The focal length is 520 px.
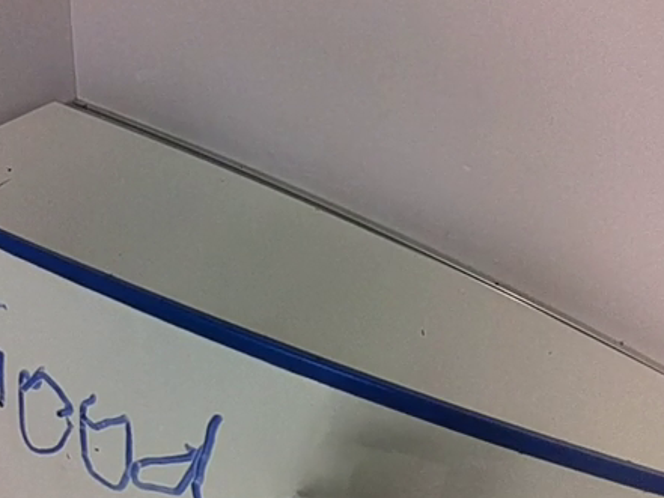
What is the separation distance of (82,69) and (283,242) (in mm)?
486

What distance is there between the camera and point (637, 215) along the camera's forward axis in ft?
1.384

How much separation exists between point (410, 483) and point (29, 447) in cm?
13.3

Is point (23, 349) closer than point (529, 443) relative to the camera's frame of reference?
No

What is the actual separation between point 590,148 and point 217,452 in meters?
0.413

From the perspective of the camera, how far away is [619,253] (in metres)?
0.447

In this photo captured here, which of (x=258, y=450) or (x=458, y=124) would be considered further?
(x=458, y=124)

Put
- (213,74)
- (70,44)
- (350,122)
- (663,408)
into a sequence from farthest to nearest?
(70,44), (213,74), (350,122), (663,408)

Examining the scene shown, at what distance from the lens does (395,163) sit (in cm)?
53.2

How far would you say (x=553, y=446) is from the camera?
119mm

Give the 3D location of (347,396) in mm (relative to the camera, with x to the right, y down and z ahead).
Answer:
(4, 38, 129)

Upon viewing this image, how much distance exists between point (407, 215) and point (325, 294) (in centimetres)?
15.2

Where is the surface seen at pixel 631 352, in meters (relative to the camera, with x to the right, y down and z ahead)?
(0.313, 0.102, 0.471)

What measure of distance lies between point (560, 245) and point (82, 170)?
533 mm

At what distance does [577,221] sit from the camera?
1.500ft

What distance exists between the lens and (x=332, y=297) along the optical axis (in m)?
0.456

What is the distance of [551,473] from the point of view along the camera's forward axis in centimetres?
12.0

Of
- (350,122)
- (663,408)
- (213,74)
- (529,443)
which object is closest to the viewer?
(529,443)

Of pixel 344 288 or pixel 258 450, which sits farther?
pixel 344 288

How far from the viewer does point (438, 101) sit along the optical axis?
0.476 metres

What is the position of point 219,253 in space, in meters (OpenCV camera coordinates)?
(-0.106, 0.004, 0.481)

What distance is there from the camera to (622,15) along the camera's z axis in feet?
1.148

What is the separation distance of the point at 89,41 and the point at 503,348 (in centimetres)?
69.1
